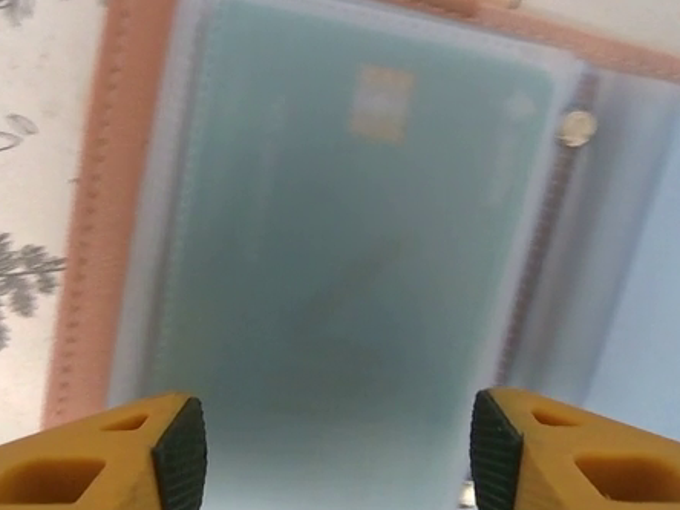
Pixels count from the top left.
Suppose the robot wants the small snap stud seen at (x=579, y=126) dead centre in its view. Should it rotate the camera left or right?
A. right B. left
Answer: A. right
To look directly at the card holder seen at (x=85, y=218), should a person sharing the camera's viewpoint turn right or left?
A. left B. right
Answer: A. left
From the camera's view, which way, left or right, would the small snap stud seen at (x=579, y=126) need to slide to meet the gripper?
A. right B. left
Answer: B. left
